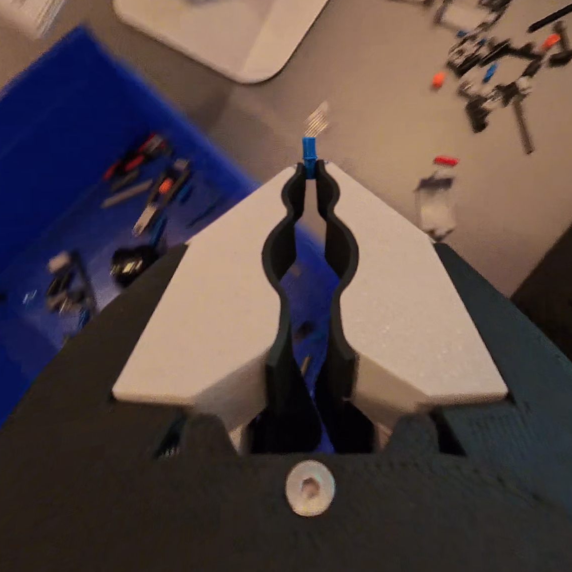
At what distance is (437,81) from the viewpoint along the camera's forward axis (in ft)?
0.908

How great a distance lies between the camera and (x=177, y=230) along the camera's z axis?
304 mm

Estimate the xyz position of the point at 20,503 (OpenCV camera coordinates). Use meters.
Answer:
(-0.033, 0.026, 0.060)

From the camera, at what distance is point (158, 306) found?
8.3 centimetres

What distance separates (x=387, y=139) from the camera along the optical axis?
28.8cm

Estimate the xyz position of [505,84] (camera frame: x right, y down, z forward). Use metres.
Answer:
(0.172, -0.158, 0.277)

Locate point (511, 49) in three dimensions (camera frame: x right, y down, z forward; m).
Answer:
(0.178, -0.187, 0.273)

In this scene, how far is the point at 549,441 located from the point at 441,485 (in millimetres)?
20

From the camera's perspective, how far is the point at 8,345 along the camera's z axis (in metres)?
0.315

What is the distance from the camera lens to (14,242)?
30.2 cm

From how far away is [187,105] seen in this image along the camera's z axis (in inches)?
12.15

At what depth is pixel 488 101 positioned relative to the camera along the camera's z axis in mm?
274

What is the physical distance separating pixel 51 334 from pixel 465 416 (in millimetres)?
315

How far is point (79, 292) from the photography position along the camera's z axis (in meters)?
0.306
